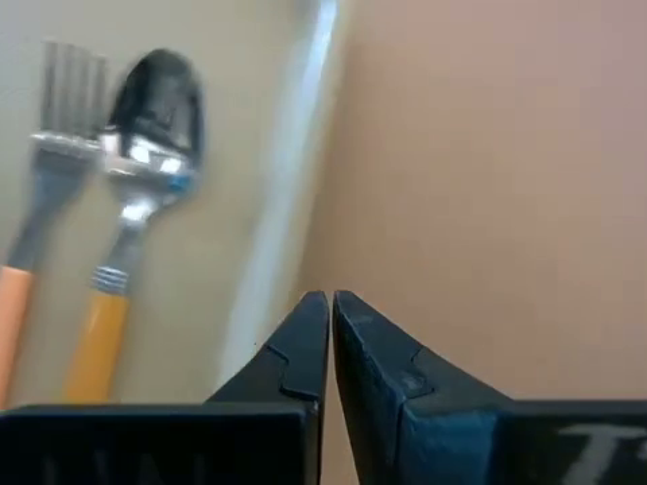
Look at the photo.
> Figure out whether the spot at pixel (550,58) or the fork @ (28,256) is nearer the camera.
fork @ (28,256)
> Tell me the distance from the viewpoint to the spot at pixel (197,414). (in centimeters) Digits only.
3.4
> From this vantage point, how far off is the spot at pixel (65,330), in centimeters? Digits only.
17.7
